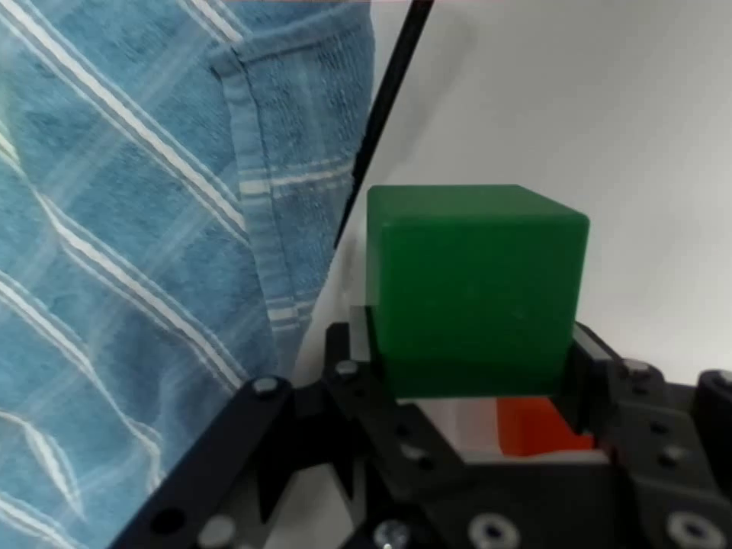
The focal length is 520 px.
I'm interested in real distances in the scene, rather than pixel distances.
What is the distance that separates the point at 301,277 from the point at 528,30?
14.1cm

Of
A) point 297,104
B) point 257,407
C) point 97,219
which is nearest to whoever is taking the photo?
point 257,407

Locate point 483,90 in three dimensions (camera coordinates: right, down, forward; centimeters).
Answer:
(4.9, -7.8, 22.3)

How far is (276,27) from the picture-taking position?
0.699ft

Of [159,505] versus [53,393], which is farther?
[53,393]

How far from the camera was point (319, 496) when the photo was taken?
0.280 meters

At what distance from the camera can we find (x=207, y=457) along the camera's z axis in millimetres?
94

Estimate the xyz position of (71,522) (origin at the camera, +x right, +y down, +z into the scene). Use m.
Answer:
(-0.162, 0.137, 0.282)

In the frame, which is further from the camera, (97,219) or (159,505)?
(97,219)

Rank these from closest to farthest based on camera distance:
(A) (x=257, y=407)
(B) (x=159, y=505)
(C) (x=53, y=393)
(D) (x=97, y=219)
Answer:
(B) (x=159, y=505)
(A) (x=257, y=407)
(D) (x=97, y=219)
(C) (x=53, y=393)

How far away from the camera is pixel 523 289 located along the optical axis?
0.131 m

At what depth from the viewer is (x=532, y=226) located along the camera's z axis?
0.125 m

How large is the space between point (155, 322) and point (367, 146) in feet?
0.431

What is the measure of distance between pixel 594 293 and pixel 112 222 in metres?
0.224

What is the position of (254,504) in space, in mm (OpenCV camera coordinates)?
(-21, 43, 97)

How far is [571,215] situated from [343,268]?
133mm

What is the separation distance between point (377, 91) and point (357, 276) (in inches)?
3.26

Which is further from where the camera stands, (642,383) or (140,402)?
(140,402)

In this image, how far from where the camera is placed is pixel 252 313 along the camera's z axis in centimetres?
24.9

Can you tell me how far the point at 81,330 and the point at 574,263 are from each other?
226 millimetres

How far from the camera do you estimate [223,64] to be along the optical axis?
212mm

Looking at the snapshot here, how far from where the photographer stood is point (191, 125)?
0.745 ft

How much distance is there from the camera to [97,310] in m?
0.240
